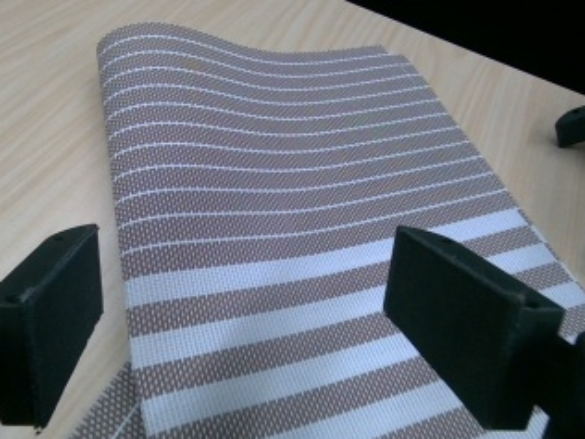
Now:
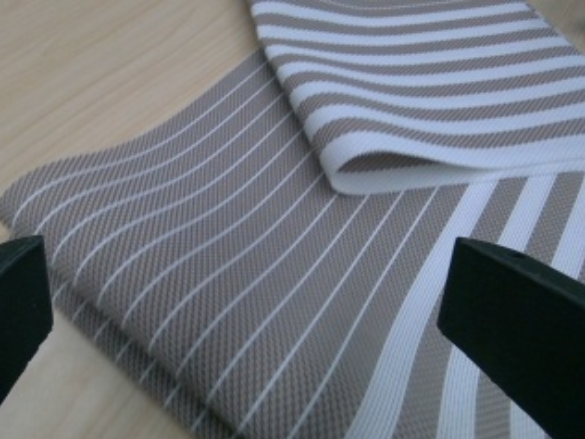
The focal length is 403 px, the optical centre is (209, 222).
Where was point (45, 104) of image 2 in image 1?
out of view
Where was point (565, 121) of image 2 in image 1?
out of view
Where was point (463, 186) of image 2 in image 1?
out of view
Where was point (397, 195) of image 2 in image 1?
out of view
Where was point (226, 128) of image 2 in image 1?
out of view
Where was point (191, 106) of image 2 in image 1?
out of view
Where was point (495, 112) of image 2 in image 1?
out of view
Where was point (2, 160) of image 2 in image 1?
out of view
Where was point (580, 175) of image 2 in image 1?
out of view
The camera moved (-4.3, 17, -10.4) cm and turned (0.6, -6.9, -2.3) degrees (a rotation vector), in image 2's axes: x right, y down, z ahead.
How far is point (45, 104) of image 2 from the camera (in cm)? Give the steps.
In image 1: out of view, so can't triangulate
Estimated depth: about 24.8 cm
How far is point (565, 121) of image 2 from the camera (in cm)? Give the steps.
In image 1: out of view, so can't triangulate
Estimated depth: about 23.5 cm
